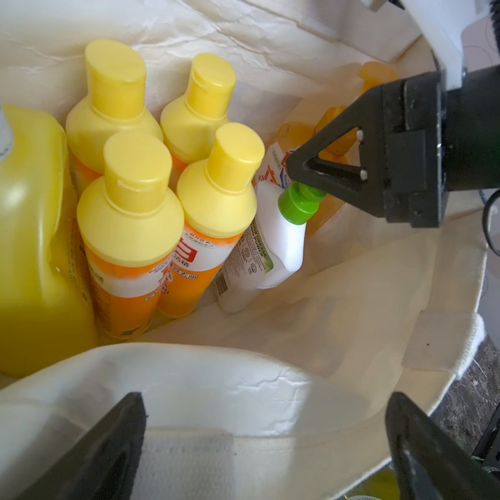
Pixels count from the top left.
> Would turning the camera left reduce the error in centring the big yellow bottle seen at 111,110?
yes
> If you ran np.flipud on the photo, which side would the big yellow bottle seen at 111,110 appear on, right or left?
left
